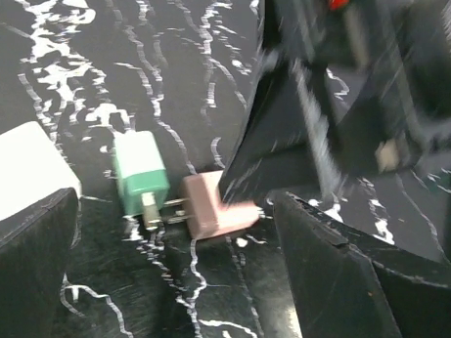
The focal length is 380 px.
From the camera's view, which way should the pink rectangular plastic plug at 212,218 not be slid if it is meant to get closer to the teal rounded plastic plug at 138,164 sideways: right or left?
right
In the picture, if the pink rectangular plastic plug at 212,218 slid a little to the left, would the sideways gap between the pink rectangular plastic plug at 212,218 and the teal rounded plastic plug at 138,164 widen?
no
